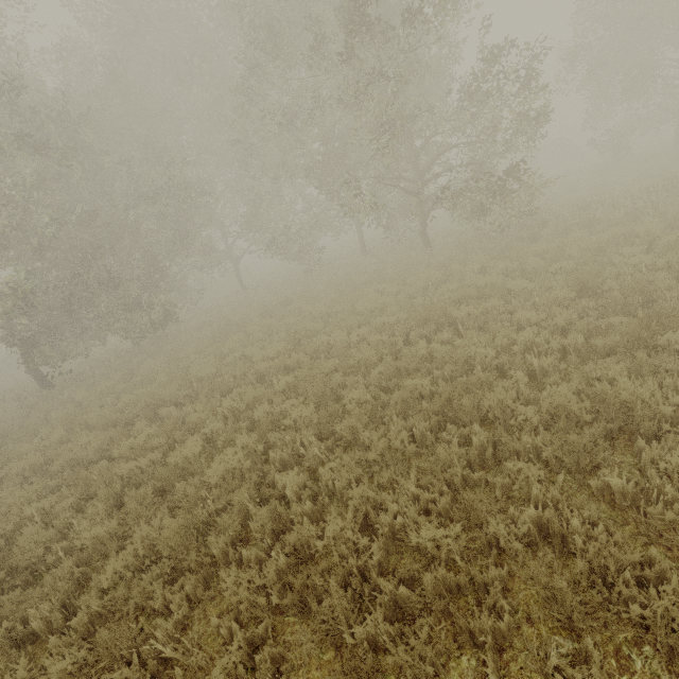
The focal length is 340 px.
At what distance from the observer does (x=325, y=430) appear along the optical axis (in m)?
6.00

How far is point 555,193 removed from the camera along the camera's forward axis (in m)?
18.7

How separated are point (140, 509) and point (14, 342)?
13678 millimetres

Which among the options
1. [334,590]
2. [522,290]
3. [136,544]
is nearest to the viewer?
[334,590]

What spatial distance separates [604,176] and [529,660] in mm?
23560

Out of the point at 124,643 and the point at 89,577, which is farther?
the point at 89,577

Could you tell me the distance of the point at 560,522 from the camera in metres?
3.28

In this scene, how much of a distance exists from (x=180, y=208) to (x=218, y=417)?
12.5 meters

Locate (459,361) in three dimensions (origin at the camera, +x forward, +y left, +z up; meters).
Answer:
(6.29, -2.23, -0.40)

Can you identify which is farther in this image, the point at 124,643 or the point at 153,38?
the point at 153,38

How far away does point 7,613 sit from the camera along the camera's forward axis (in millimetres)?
4473

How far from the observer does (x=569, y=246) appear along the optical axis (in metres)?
9.80

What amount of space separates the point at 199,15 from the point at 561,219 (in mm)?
19807

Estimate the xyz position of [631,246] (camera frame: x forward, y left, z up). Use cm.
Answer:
(917, -790, 251)

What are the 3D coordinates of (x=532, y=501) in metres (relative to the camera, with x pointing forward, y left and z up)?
(3.55, -2.01, -1.69)

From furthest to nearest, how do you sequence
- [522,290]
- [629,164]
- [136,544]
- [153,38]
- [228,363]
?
[629,164] → [153,38] → [228,363] → [522,290] → [136,544]

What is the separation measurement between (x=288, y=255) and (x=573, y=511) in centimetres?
1965

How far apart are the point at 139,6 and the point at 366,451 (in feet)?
77.6

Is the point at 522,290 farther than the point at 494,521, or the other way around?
the point at 522,290

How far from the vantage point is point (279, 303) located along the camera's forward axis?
1617 cm

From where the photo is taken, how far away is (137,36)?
642 inches

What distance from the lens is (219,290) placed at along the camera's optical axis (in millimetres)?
31844

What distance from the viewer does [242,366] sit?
391 inches
